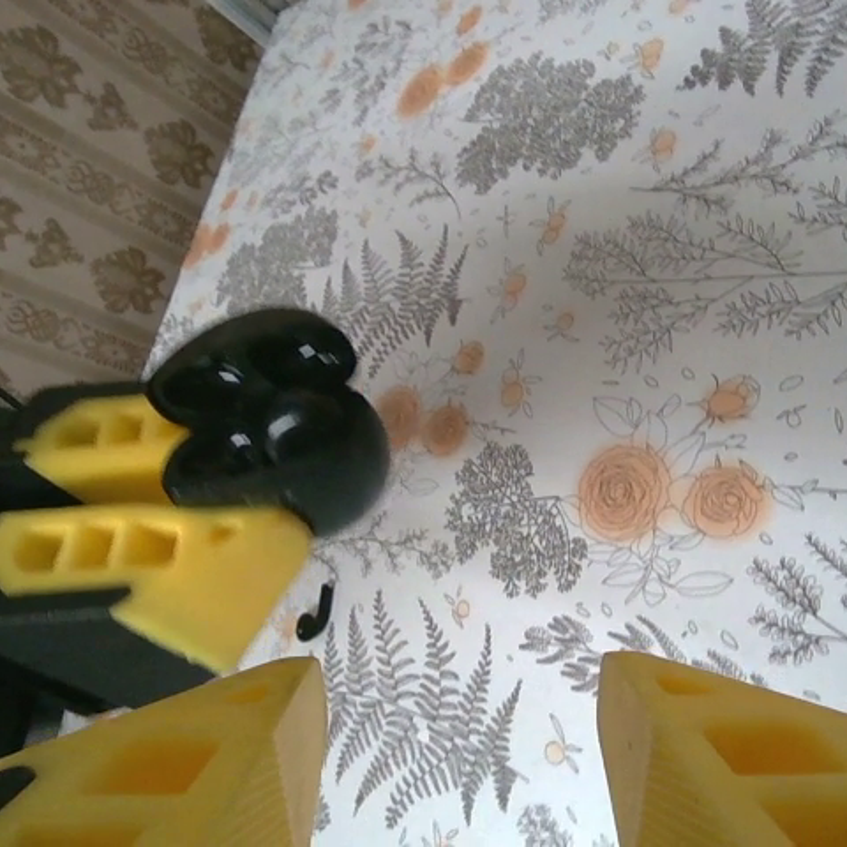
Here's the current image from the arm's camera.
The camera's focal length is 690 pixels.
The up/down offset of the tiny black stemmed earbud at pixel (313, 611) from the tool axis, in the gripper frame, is 7 in down.
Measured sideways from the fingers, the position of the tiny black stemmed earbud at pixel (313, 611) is 3 in to the left.
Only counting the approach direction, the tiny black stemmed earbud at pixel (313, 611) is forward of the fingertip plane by 9 in.
